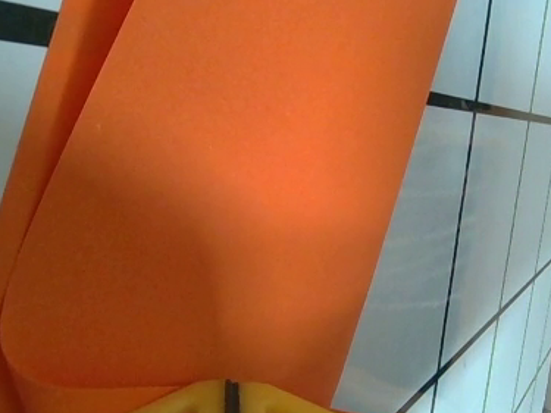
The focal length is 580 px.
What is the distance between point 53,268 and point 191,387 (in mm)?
31

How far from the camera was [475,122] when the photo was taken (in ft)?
0.698

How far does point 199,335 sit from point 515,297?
0.295 m

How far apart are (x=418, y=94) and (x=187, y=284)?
0.300 ft

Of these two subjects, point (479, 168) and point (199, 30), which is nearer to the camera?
point (199, 30)

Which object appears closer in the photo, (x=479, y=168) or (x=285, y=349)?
(x=285, y=349)

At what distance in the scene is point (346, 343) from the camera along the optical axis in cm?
14.0

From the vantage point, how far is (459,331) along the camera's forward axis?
9.54 inches

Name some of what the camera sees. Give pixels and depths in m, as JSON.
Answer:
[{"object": "paper", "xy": [257, 168], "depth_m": 0.098}]

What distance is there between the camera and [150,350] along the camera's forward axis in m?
0.084

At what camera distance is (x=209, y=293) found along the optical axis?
0.092m

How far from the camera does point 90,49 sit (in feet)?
0.220

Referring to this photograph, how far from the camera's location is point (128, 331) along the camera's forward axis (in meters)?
0.079

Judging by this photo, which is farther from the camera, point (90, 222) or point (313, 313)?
point (313, 313)

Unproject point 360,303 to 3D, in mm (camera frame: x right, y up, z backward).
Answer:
(20, -23, -143)

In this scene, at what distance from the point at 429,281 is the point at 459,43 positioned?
3.01 inches

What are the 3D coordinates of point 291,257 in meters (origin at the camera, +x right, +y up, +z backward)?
(0.003, -0.010, -0.112)

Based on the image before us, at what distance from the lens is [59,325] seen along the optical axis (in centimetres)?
7.0
